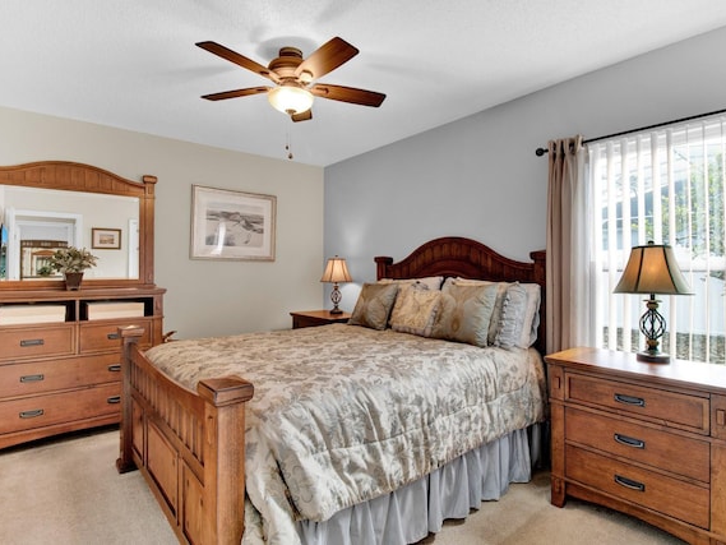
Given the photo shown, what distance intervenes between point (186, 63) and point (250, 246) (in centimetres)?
222

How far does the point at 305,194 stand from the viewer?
5.01 meters

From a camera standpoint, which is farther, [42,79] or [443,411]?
[42,79]

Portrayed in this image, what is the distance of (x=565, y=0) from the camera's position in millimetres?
2009

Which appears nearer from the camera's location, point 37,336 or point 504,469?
point 504,469

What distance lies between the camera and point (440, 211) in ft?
12.3

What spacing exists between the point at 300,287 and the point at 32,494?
9.87ft

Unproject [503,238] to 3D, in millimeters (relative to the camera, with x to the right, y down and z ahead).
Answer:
(1086, -267, 3275)

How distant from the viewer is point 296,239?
16.2ft

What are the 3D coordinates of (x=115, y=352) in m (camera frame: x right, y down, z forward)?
(-1.95, 0.63, 3.34)

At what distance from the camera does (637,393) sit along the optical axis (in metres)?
2.04

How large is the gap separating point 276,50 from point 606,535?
3.09m

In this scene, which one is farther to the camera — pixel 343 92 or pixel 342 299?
pixel 342 299

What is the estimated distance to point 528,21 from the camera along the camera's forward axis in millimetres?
2167

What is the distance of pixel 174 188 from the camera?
406cm

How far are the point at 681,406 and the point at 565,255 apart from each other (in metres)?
1.10

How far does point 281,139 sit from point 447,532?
3480 millimetres

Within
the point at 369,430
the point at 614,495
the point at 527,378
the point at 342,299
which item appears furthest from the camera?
the point at 342,299

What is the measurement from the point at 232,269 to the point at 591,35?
3606 millimetres

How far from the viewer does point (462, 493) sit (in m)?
2.19

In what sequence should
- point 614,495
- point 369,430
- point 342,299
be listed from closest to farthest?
point 369,430 → point 614,495 → point 342,299

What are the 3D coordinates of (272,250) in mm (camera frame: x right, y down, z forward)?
(-1010, -242, 4721)

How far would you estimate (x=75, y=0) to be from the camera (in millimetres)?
2010
